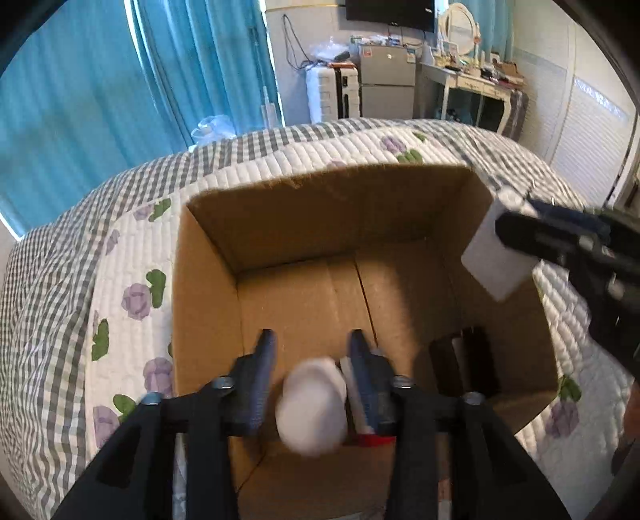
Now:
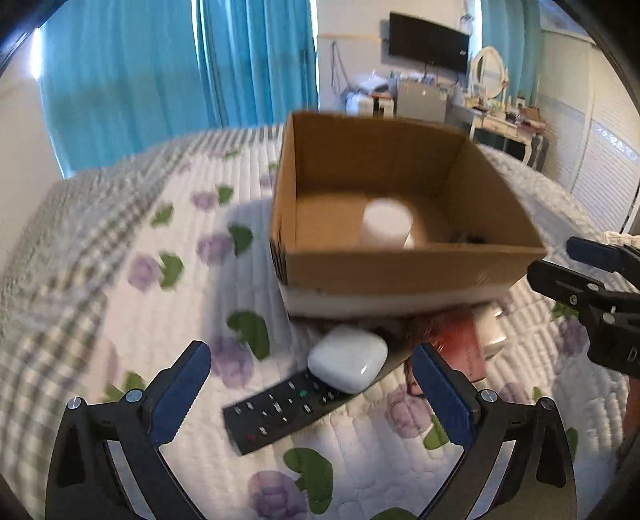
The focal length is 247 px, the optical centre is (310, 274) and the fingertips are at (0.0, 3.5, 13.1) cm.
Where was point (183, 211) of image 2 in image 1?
[118, 323]
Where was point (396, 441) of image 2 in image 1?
out of view
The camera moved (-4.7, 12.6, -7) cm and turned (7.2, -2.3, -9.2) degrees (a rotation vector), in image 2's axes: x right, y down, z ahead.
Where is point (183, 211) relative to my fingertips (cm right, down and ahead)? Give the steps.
Match in image 1: (118, 323)
Lens distortion: too large to triangulate
Estimated depth ≈ 27.4 cm
Right of the camera ≈ -15.9 cm
Down from the camera ≈ -7.9 cm
Offset = (right, down, depth) − fingertips = (-15.9, -7.9, 27.4) − (0.0, 3.5, 13.1) = (-15.9, -11.4, 14.3) cm
Would closing now pinch that exact spot? no
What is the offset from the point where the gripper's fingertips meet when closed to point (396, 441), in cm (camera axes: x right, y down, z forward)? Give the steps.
Match in image 1: out of view, so can't triangulate
Estimated depth ≈ 14.2 cm
Right of the camera ≈ 6.3 cm
Down from the camera ≈ 12.2 cm
Offset = (right, down, depth) − fingertips = (6.3, 12.2, 14.2) − (0.0, 3.5, 13.1) = (6.3, 8.7, 1.1) cm
Would closing now pinch that exact spot? no
